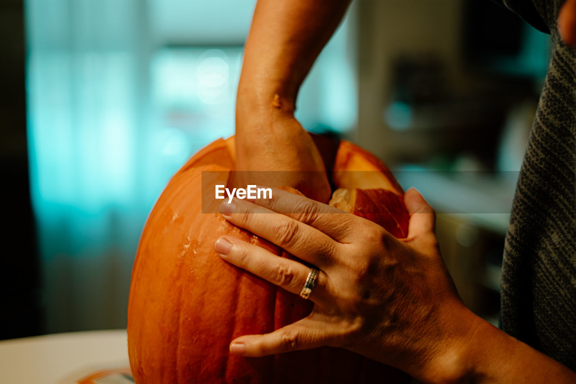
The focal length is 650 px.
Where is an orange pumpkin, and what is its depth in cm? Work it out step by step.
Location: (231, 295)
Endpoints: (130, 346), (399, 187)
Span in pixels = sqrt((399 - 130)**2 + (346 - 187)**2) = 312 px
True span ~ 24.0 cm
Depth = focal length * true span / span in pixels = 650 * 24.0 / 312 = 50.0 cm
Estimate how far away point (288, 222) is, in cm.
45.4
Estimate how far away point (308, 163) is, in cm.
52.5
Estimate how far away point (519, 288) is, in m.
0.56
